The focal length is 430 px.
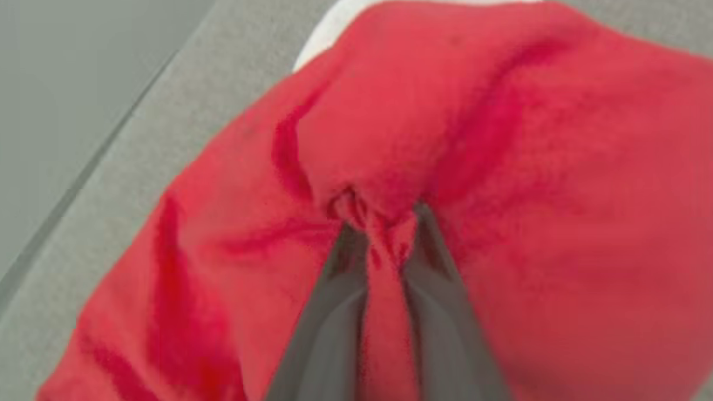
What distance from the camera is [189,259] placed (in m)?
0.17

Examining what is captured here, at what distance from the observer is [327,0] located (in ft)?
0.70

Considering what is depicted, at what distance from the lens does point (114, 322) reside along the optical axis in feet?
0.56

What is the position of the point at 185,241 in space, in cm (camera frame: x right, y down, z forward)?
(-6.4, 1.5, 16.8)

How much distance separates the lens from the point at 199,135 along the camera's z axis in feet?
0.69

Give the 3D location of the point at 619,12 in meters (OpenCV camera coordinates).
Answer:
(0.117, -0.085, 0.174)

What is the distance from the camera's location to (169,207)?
0.579 feet

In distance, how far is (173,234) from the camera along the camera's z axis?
0.17m

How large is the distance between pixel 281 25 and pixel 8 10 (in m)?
0.25

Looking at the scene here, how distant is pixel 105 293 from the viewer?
17.7 cm

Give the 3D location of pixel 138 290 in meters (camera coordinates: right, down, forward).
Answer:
(-0.080, 0.033, 0.168)

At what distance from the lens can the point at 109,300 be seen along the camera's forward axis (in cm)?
17.5

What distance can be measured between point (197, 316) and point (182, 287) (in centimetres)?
1.3

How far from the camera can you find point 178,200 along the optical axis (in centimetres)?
17.7
